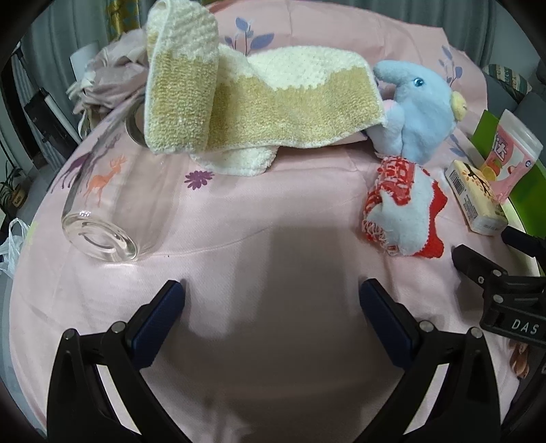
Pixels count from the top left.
Can you tell if the surface at <357, 362> is closer to the camera than the surface at <132, 196>? (Y/N)
Y.
Work out how far the surface at <383, 191> is from the camera's viewpoint. Answer in centimetres. Digits only.
9.7
Relative to the camera, is the surface at <443, 165> nearer than the surface at <421, 85>? (Y/N)
N.
Give me the depth of the surface at <226, 224>. Answer in centimetres. Digits only.
13.1
What is the true 3D distance from the surface at <383, 191> to the surface at <132, 196>? Answer in centimetres. Digits only.
18.4
